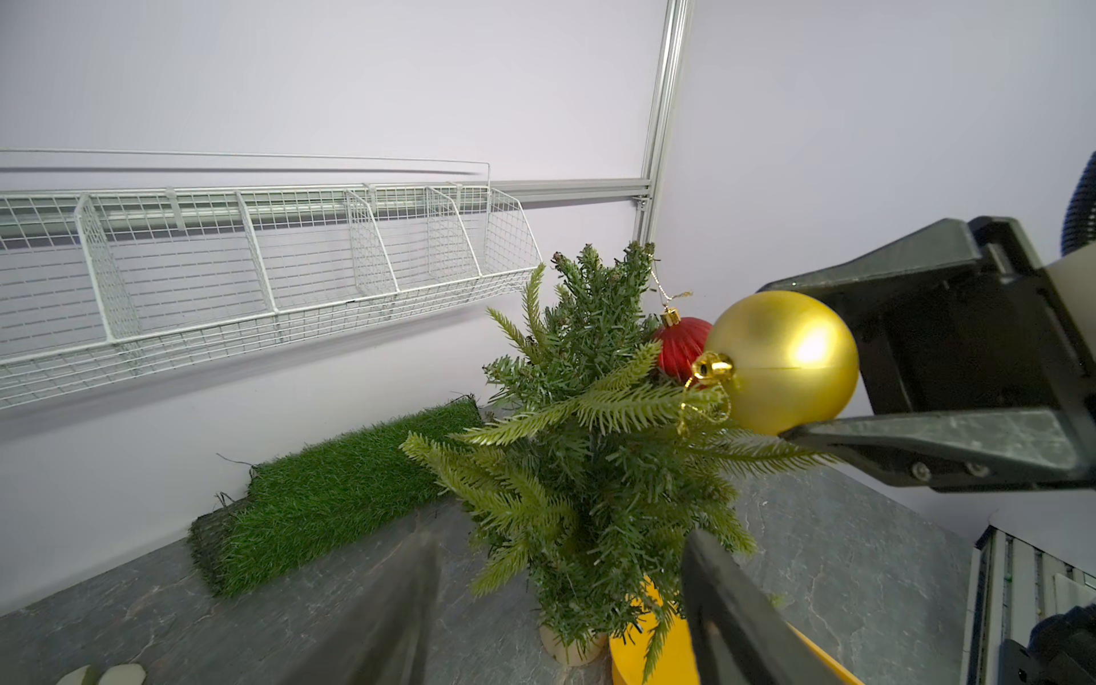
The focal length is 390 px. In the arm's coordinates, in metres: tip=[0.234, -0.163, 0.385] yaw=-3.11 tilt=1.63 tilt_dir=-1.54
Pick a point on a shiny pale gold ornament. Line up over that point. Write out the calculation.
Shiny pale gold ornament: pixel (782, 358)
Where the gripper would land: below the picture
Error right in the picture ≈ 0.078 m
Error up in the picture ≈ 0.053 m
Picture right, in the arm's axes = (cos(yaw), sin(yaw)) = (cos(-3.11), sin(-3.11)) = (-1.000, -0.032)
Picture up, in the arm's axes = (-sin(yaw), cos(yaw)) = (0.032, -1.000)
Move = error right · picture right + error up · picture up = 0.078 · (-1.000, -0.032) + 0.053 · (0.032, -1.000) = (-0.076, -0.055) m
Target = tip + move = (0.234, -0.163) + (-0.076, -0.055) = (0.158, -0.218) m
Distance to move = √((-0.076)² + (-0.055)²) = 0.094 m
Lined up to begin with (within 0.02 m)? 0.094 ≥ 0.02, so no
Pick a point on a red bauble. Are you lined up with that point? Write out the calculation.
Red bauble: pixel (683, 334)
Where the gripper would land: below the picture
Error right in the picture ≈ 0.085 m
Error up in the picture ≈ 0.162 m
Picture right, in the arm's axes = (cos(yaw), sin(yaw)) = (cos(-3.11), sin(-3.11)) = (-1.000, -0.032)
Picture up, in the arm's axes = (-sin(yaw), cos(yaw)) = (0.032, -1.000)
Move = error right · picture right + error up · picture up = 0.085 · (-1.000, -0.032) + 0.162 · (0.032, -1.000) = (-0.080, -0.165) m
Target = tip + move = (0.234, -0.163) + (-0.080, -0.165) = (0.154, -0.328) m
Distance to move = √((-0.080)² + (-0.165)²) = 0.183 m
Lined up (within 0.02 m)? 0.183 ≥ 0.02, so no
